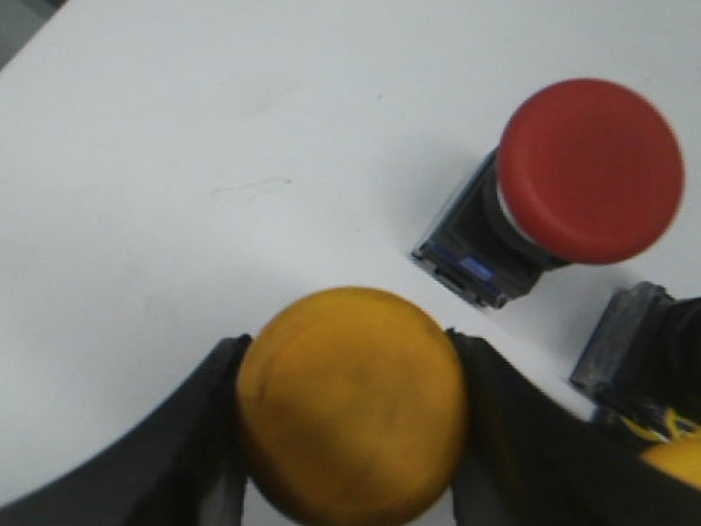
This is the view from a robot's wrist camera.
Input: Give me the range from the camera to the red mushroom-head push button located at [576, 179].
Output: Roughly 120mm.
Input: Give me the range from the camera to the spot at [87, 337].
Output: Roughly 176mm.
Input: Give me the range from the camera to the yellow mushroom-head push button located at [351, 409].
Output: Roughly 100mm.
